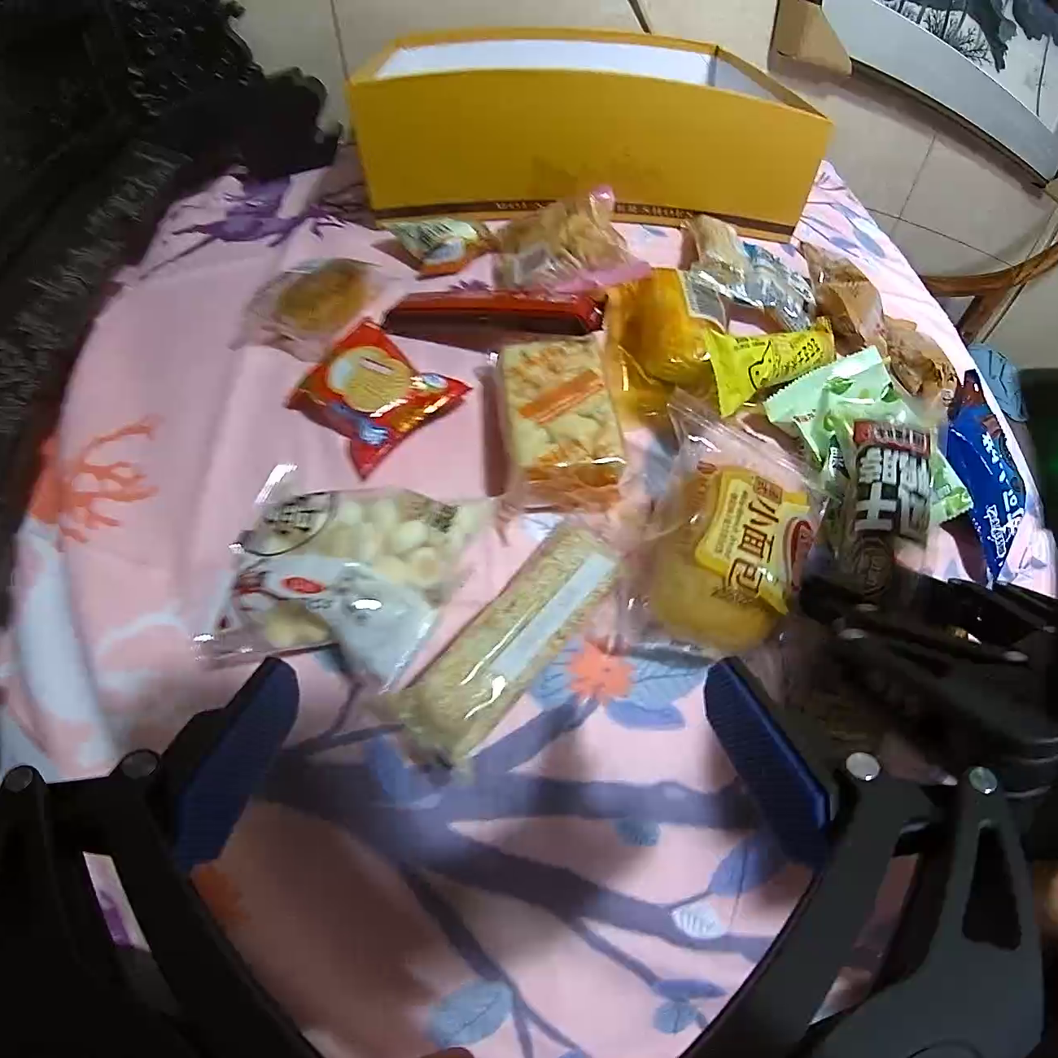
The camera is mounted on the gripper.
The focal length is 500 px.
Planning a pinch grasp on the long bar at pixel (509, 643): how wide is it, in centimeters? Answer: 2.9 cm
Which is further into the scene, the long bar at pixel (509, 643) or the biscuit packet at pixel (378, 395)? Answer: the biscuit packet
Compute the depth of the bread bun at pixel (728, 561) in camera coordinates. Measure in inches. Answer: 6.2 in
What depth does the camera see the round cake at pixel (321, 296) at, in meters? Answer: 0.253 m
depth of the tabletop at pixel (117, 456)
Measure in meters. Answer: 0.235 m
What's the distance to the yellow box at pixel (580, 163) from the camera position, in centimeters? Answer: 26.6 cm
